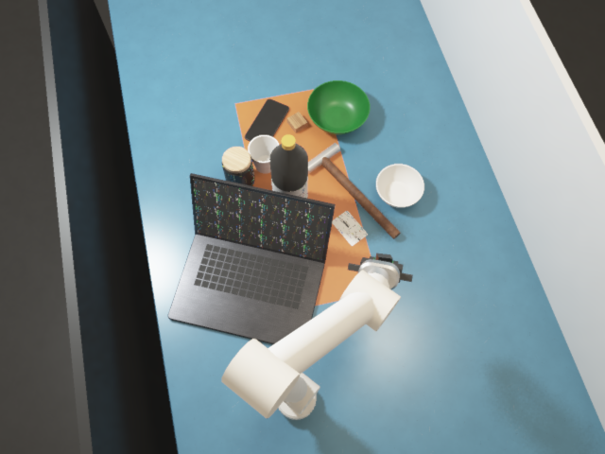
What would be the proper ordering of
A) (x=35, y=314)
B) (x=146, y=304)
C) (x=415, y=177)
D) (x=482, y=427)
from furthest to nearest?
(x=35, y=314)
(x=146, y=304)
(x=415, y=177)
(x=482, y=427)

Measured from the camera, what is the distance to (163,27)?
179.2 centimetres

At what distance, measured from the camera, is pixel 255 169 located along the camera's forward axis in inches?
62.95

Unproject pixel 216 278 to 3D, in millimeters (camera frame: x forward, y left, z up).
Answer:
(1462, 213, -127)

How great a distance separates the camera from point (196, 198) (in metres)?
1.41

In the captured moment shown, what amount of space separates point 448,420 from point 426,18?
46.11 inches

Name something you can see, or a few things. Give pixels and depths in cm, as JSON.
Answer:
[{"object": "phone", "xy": [267, 119], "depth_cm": 165.3}, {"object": "cup", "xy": [262, 152], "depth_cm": 160.1}]

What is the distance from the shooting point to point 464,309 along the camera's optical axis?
1447mm

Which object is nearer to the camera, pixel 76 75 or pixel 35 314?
pixel 76 75

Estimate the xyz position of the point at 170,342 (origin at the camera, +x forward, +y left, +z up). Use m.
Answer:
(1.412, 0.314, -0.276)

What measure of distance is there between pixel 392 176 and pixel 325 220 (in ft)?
1.00

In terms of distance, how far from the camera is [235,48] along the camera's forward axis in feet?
5.78

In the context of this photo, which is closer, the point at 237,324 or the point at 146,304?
the point at 237,324

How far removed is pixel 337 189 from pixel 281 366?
878 mm

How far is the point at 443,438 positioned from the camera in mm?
1329

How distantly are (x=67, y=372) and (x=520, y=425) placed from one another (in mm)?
1496

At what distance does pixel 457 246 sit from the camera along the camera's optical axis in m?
1.51

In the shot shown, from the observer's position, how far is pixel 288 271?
1.47 metres
